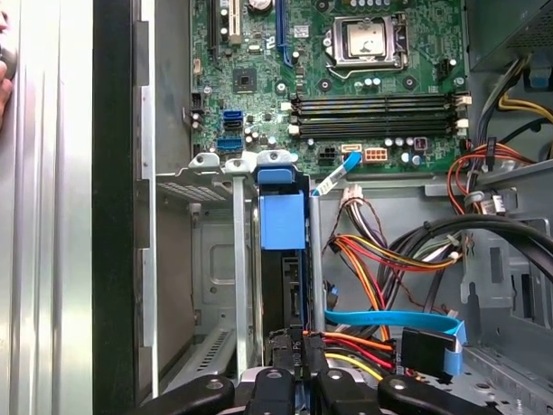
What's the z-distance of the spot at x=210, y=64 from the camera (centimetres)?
approx. 33.0 cm
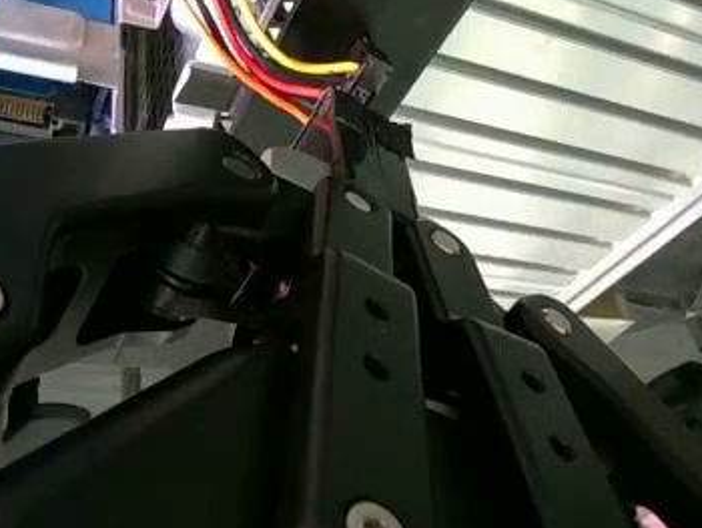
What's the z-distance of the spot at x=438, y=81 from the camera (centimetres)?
approx. 43.2 cm
